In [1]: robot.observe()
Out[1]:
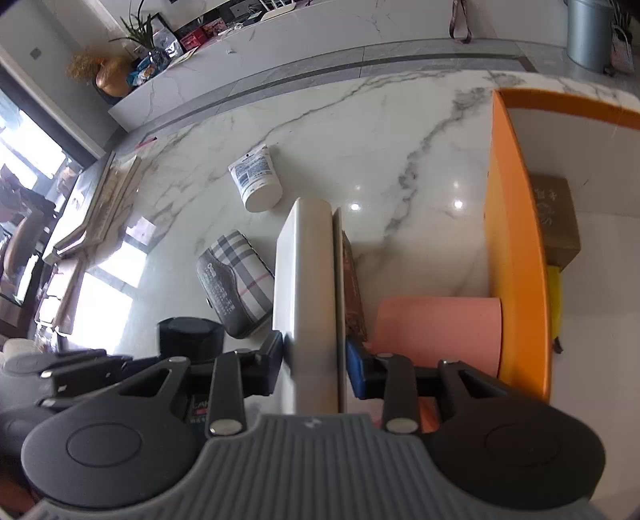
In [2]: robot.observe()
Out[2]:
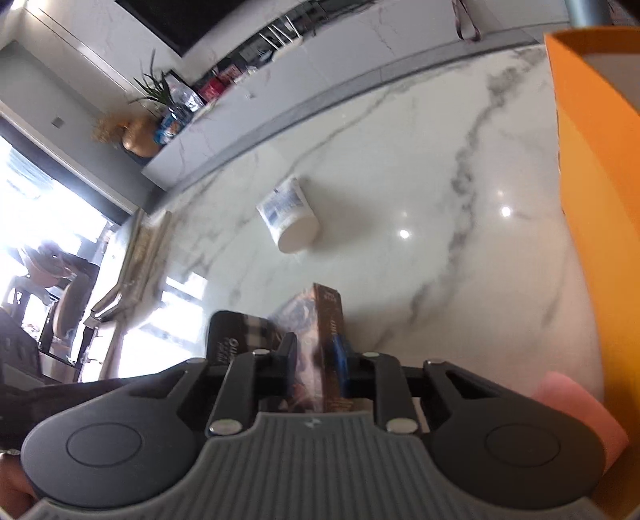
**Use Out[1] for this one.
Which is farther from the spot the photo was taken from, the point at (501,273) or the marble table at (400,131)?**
The marble table at (400,131)

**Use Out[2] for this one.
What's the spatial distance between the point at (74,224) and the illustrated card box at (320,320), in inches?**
147.3 inches

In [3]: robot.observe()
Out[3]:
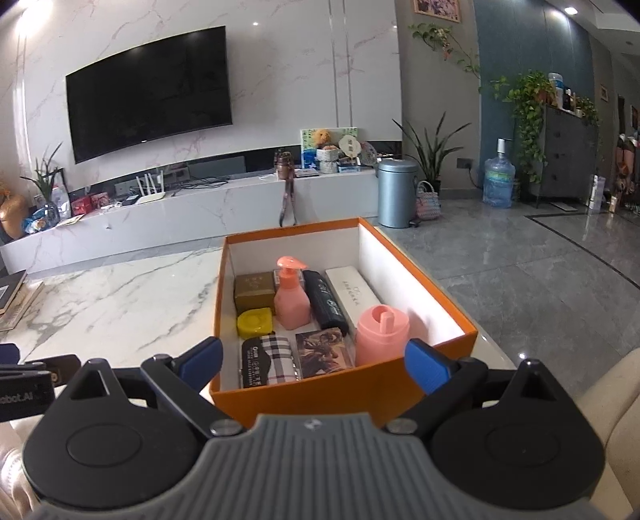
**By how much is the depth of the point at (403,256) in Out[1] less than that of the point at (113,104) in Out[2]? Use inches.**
60.5 inches

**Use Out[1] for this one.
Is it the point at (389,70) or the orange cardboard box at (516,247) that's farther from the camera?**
The point at (389,70)

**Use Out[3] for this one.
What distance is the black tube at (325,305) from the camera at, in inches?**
15.7 inches

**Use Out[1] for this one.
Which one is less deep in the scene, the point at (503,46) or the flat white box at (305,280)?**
The flat white box at (305,280)

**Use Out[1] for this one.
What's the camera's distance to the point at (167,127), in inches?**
64.5 inches

